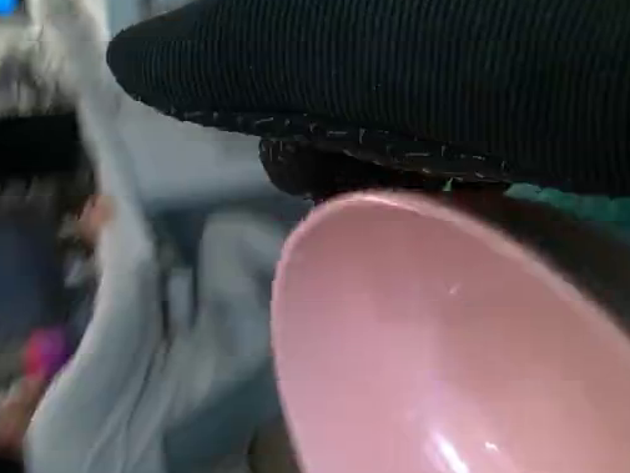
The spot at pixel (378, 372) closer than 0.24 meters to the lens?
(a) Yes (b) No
(a) Yes
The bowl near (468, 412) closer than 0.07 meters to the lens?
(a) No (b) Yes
(a) No
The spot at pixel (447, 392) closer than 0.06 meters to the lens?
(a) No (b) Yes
(a) No
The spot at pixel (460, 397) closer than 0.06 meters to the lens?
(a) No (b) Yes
(a) No
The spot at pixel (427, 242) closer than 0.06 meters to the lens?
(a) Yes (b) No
(b) No
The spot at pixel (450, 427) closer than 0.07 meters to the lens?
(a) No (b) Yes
(a) No
